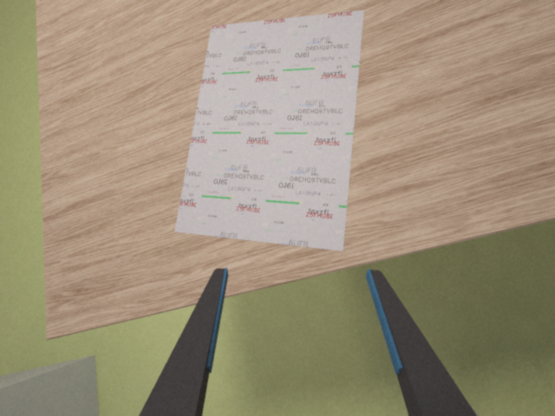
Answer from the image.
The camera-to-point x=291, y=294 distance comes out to 1.19 m.
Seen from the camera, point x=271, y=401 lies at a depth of 1.13 m.
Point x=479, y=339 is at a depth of 1.00 m.
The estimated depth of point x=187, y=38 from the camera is 0.42 m.
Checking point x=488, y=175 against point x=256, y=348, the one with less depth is point x=488, y=175.
